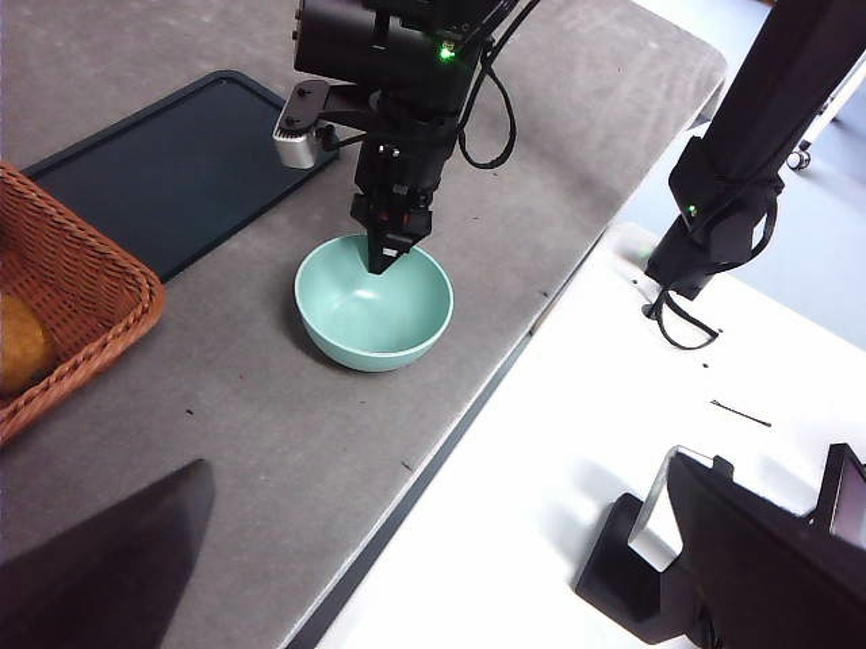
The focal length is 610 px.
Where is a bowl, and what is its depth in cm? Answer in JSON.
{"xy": [372, 299], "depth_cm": 51.6}
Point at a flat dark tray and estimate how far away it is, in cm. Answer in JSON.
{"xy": [176, 171], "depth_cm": 55.6}
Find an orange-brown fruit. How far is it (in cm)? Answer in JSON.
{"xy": [22, 346], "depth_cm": 38.3}
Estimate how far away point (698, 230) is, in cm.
52.9
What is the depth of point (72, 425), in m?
0.41
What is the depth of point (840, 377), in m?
0.58
